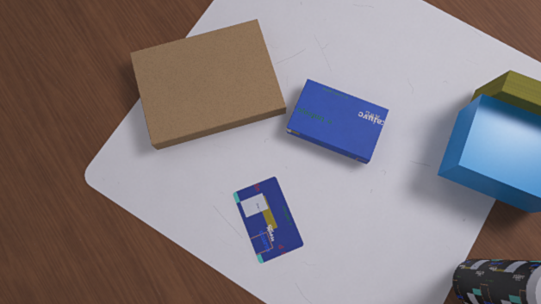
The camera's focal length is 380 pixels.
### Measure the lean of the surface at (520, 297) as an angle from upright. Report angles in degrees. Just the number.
0

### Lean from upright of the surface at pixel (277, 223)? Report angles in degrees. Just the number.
90

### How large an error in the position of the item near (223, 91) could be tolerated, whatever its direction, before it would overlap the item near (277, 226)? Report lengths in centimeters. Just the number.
7.0

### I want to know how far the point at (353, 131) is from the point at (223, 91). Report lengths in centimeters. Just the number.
15.7

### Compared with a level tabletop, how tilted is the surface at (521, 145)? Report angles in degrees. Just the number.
0

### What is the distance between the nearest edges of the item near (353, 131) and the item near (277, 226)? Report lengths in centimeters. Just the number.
5.5

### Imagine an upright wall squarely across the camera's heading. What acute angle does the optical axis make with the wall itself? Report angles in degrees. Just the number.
15

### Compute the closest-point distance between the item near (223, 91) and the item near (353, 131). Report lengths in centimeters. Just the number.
0.9

